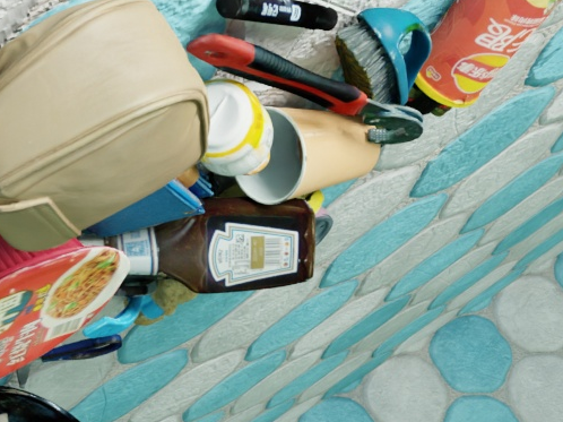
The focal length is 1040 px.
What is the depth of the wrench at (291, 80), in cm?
77.2
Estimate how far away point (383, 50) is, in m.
0.800
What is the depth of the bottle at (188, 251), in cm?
86.2
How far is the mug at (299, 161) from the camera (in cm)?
86.9
